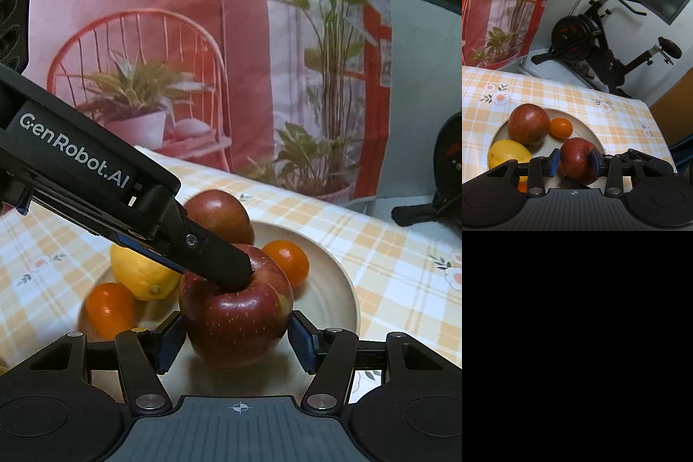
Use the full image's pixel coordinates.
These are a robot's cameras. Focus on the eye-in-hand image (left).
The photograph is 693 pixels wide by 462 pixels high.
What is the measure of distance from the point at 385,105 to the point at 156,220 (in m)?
0.875

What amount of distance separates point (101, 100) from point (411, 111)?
1.215m

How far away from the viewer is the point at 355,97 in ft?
2.255

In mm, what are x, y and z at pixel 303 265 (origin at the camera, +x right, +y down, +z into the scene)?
(53, 25, 206)

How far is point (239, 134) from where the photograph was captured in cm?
68.8

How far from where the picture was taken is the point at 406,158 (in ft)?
3.783

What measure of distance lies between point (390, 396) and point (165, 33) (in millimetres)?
666

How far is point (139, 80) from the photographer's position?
1.793ft

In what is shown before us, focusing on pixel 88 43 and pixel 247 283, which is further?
pixel 88 43

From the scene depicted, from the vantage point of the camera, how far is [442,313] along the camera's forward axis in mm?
181

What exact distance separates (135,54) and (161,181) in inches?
23.46

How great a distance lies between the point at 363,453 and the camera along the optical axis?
3.7 centimetres

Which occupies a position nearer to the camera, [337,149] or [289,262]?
[289,262]

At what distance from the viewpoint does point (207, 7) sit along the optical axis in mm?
489

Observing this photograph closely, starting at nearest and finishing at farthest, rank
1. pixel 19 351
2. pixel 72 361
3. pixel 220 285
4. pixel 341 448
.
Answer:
pixel 341 448, pixel 72 361, pixel 220 285, pixel 19 351

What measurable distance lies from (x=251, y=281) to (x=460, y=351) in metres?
0.174

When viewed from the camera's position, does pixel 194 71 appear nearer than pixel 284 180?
Yes

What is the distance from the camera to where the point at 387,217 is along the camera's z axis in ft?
3.660

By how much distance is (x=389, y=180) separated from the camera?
122.2 centimetres

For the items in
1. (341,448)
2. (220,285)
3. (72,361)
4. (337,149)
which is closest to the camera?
(341,448)

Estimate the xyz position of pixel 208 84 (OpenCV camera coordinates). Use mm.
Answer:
(-51, -330, 598)

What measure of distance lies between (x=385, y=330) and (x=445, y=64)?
137.7 cm

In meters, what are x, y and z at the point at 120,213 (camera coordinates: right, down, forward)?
(-0.028, -0.005, 0.072)
